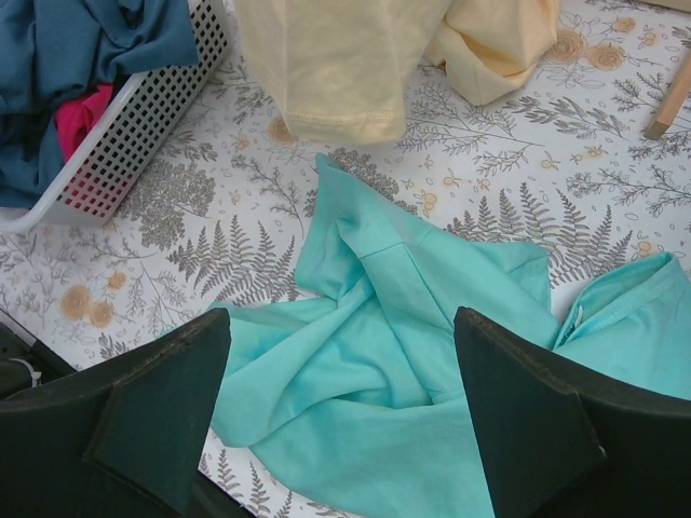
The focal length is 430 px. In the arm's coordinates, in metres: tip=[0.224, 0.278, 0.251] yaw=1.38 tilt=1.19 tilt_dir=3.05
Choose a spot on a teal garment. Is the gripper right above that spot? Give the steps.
Teal garment: pixel (341, 389)
Where the gripper would land: (407, 360)
Offset right in the picture ≈ -0.052 m
Offset up in the picture ≈ -0.021 m
Picture right, in the arm's axes = (cos(yaw), sin(yaw)) = (cos(1.38), sin(1.38)) = (0.190, 0.982)
Picture up, in the arm's axes = (-sin(yaw), cos(yaw)) = (-0.982, 0.190)
Move = offset right · picture right + offset up · picture up = -0.052 · (0.190, 0.982) + (-0.021) · (-0.982, 0.190) = (0.011, -0.055) m
Goal = tip + move = (0.224, 0.278) + (0.011, -0.055) = (0.235, 0.223) m
Distance to move = √(0.011² + (-0.055)²) = 0.056 m
Lined up (within 0.02 m)? 0.056 ≥ 0.02, so no
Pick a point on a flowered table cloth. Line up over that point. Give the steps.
Flowered table cloth: pixel (551, 166)
Where the gripper would land: (407, 360)
Offset right in the picture ≈ 0.135 m
Offset up in the picture ≈ 0.172 m
Picture right, in the arm's axes = (cos(yaw), sin(yaw)) = (cos(1.38), sin(1.38)) = (0.190, 0.982)
Picture up, in the arm's axes = (-sin(yaw), cos(yaw)) = (-0.982, 0.190)
Move = offset right · picture right + offset up · picture up = 0.135 · (0.190, 0.982) + 0.172 · (-0.982, 0.190) = (-0.143, 0.165) m
Goal = tip + move = (0.224, 0.278) + (-0.143, 0.165) = (0.081, 0.443) m
Distance to move = √((-0.143)² + 0.165²) = 0.218 m
Lined up already (within 0.02 m)? 0.218 ≥ 0.02, so no
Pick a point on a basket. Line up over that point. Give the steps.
Basket: pixel (102, 172)
Where the gripper would land: (407, 360)
Offset right in the picture ≈ -0.293 m
Offset up in the picture ≈ 0.188 m
Picture right, in the arm's axes = (cos(yaw), sin(yaw)) = (cos(1.38), sin(1.38)) = (0.190, 0.982)
Picture up, in the arm's axes = (-sin(yaw), cos(yaw)) = (-0.982, 0.190)
Move = offset right · picture right + offset up · picture up = -0.293 · (0.190, 0.982) + 0.188 · (-0.982, 0.190) = (-0.240, -0.252) m
Goal = tip + move = (0.224, 0.278) + (-0.240, -0.252) = (-0.016, 0.026) m
Distance to move = √((-0.240)² + (-0.252)²) = 0.348 m
Lined up already (within 0.02 m)? 0.348 ≥ 0.02, so no
